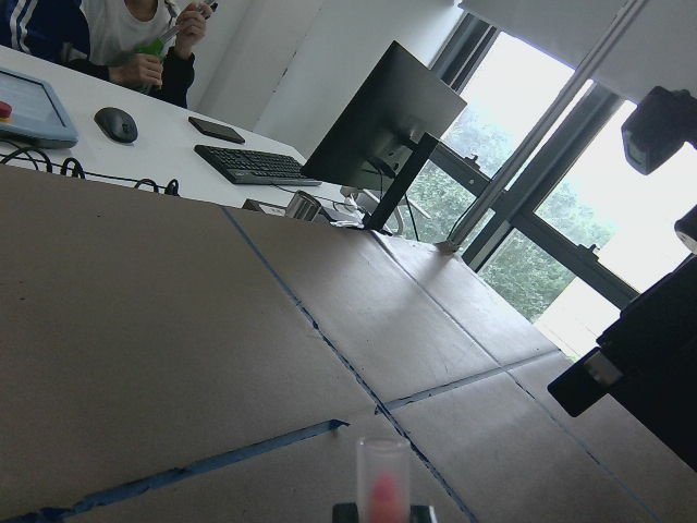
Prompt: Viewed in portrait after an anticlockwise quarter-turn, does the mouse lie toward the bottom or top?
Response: bottom

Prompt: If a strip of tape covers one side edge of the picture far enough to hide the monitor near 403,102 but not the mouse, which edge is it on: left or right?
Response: right

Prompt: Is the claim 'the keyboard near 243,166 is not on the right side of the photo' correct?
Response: yes

